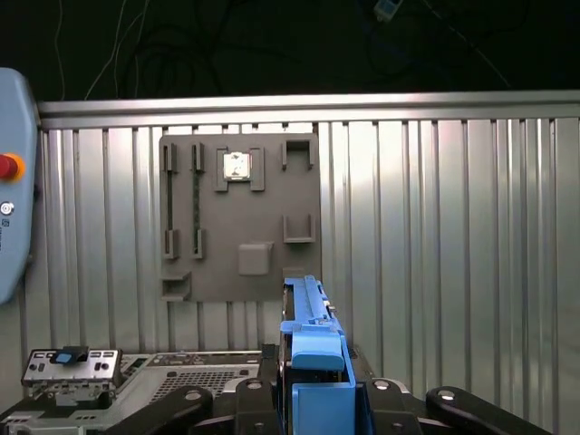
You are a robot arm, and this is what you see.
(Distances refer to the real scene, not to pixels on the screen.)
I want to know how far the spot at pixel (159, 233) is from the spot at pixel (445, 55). ~1.292 m
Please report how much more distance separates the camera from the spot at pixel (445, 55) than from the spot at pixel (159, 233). ~0.841 m
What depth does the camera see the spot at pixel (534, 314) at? ~0.480 m
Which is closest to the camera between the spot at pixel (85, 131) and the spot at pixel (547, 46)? the spot at pixel (85, 131)
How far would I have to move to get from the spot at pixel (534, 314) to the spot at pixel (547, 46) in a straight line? ~1.305 m
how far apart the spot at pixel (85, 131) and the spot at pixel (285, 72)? ~0.977 m
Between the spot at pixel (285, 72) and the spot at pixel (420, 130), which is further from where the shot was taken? the spot at pixel (285, 72)
